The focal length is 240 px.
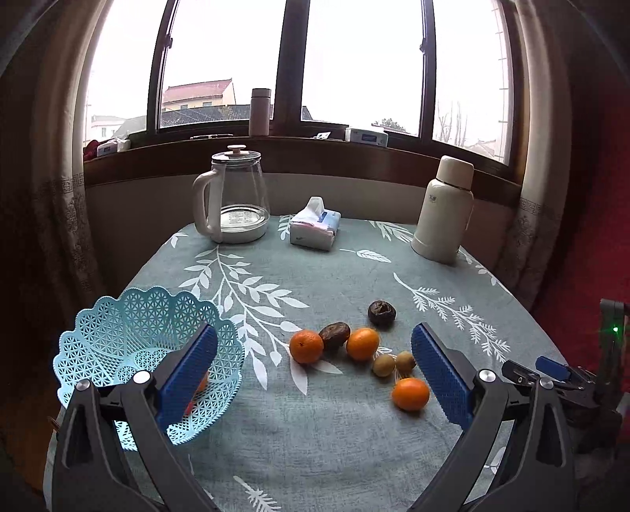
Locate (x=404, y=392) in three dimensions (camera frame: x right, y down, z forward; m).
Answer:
(0.095, 0.140, 0.212)

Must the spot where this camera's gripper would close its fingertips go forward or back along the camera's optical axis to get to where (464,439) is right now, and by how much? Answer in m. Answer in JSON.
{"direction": "back", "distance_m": 0.090}

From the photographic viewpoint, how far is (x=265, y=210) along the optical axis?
55.6cm

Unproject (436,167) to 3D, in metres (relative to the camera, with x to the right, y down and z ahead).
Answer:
(0.441, -0.321, 0.741)

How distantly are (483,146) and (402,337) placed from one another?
1049 millimetres

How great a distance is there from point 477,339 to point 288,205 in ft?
2.14

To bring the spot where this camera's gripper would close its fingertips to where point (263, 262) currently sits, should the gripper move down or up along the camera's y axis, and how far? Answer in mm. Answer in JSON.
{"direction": "up", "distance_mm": 26}

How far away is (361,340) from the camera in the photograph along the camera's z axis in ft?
0.89

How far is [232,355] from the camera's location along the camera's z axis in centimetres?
23.0

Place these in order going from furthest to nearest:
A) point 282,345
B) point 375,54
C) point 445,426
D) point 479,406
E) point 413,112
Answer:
point 413,112 > point 375,54 > point 282,345 > point 445,426 > point 479,406

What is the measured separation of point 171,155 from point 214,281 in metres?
0.55

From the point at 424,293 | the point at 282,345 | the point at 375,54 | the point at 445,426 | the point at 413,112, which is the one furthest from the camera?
the point at 413,112

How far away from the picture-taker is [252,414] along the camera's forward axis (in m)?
0.20

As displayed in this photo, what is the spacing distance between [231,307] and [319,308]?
131 mm

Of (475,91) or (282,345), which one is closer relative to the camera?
(282,345)

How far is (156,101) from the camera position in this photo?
0.64 metres

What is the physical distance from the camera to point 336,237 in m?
0.59

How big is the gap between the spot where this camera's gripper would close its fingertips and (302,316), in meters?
0.22

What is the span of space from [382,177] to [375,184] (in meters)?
0.04

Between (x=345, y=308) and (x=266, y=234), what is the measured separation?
29.5 centimetres

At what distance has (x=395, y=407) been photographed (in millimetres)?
218

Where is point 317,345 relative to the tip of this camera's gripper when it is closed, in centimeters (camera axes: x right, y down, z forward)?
(0.6, 6.4, 13.3)

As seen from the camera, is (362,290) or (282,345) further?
(362,290)

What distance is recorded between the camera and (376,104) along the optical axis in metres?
0.78

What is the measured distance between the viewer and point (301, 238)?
521 mm

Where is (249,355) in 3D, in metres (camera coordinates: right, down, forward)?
(-0.076, 0.117, 0.270)
